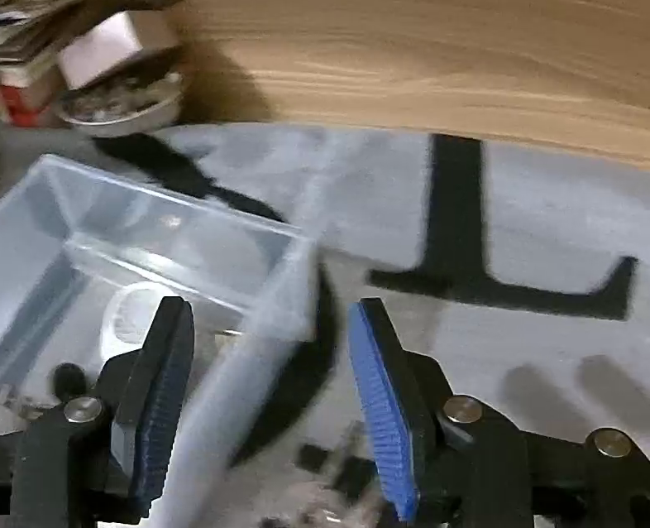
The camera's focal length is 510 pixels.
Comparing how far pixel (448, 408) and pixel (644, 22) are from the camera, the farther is pixel (644, 22).
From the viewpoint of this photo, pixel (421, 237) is 31.4 cm away.
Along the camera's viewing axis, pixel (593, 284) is 28.6 cm out.
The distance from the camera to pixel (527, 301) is 28.1 cm.
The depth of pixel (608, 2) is 30.0 cm.
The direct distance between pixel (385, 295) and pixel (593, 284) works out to 13.2 cm.
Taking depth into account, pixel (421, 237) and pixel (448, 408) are 23.8 cm apart.
